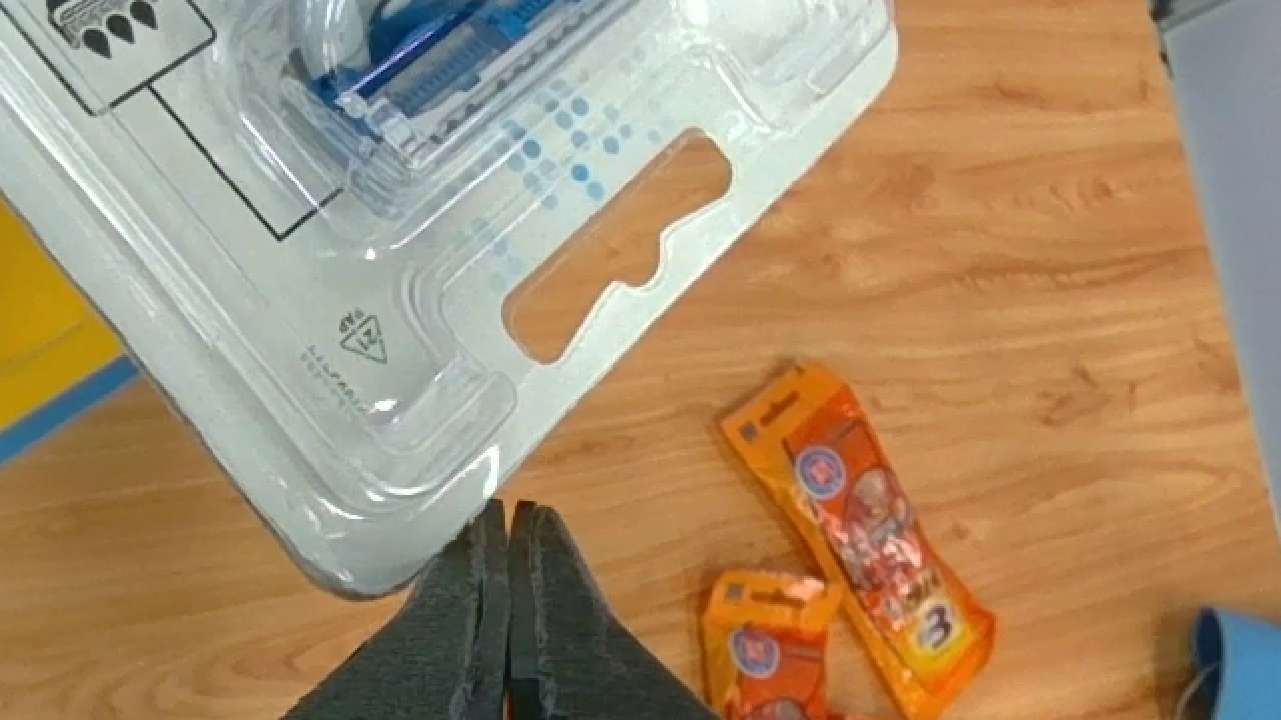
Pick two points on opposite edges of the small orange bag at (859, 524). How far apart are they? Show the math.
Real span ≈ 18.0 cm
Edge pixels: (770, 383), (963, 687)
Span in the image = sqrt((963 - 770)^2 + (687 - 383)^2) = 360 px
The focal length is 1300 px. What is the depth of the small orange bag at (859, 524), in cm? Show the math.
Depth = focal length * real span / span in the image = 1300 * 18.0 / 360 = 65.0 cm
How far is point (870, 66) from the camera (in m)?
0.155
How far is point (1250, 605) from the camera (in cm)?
77.9
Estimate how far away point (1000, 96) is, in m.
0.766
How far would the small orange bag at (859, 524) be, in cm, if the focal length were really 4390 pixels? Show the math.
Depth = focal length * real span / span in the image = 4390 * 18.0 / 360 = 219.5 cm
